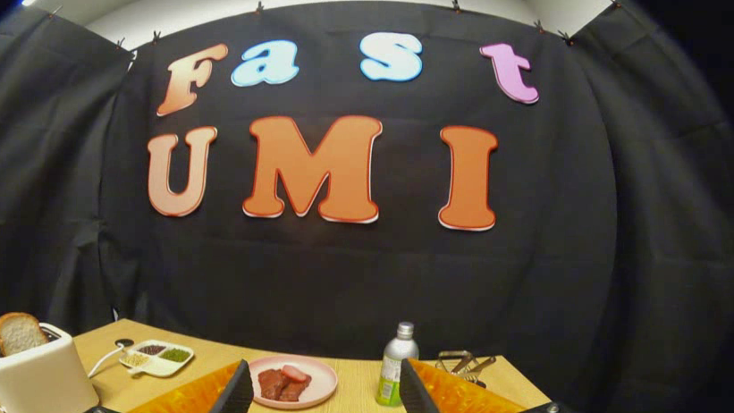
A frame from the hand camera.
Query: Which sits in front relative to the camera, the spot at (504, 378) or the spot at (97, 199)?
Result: The spot at (504, 378).
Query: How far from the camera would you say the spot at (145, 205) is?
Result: 81.5cm.
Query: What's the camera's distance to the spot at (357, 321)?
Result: 70.0cm.
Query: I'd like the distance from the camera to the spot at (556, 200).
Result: 72.3cm.
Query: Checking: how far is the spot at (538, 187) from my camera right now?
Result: 73.2cm.
